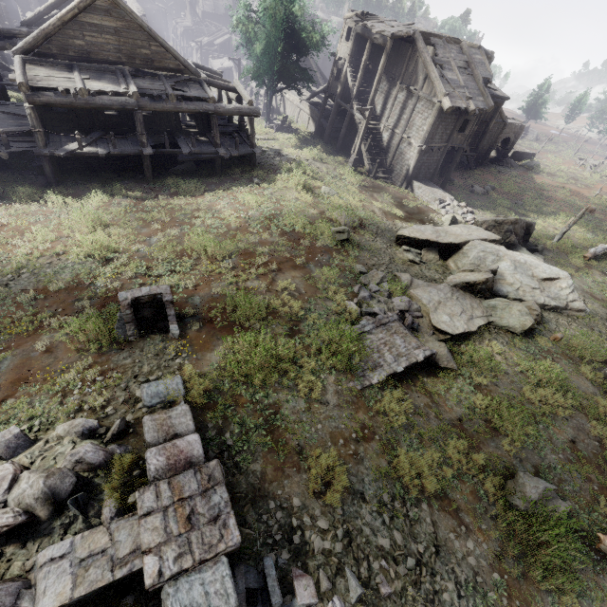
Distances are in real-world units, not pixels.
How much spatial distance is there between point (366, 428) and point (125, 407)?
5.74 m

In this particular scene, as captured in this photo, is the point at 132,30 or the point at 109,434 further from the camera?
the point at 132,30

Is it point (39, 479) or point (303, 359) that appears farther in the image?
point (303, 359)

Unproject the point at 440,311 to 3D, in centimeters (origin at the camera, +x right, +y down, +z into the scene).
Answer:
(557, 33, 1233)

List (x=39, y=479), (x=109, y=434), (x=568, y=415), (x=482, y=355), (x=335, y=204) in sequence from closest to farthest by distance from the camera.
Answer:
(x=39, y=479), (x=109, y=434), (x=568, y=415), (x=482, y=355), (x=335, y=204)

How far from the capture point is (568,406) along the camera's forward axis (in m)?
9.78

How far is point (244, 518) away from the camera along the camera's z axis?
221 inches

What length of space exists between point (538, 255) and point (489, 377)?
14.2 meters

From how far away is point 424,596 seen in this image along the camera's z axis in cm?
556

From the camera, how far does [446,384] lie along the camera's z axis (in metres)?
10.0

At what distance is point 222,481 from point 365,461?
11.7ft

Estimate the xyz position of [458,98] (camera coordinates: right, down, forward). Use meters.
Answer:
(11.23, -14.87, 21.98)

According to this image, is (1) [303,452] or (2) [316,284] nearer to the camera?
(1) [303,452]

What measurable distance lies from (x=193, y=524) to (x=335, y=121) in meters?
35.3

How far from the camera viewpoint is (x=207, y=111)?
17.7m

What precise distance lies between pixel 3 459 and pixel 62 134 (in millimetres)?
16245

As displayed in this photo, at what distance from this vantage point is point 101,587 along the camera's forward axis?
410 cm

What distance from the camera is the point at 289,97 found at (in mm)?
35250

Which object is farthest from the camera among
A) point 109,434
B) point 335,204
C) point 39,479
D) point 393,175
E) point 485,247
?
point 393,175

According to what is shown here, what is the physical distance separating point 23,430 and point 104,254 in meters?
7.62

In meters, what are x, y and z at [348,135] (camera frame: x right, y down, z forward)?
(4.54, -16.98, 30.61)

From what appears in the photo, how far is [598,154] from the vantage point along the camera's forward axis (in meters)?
62.1

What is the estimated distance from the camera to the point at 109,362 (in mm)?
7785
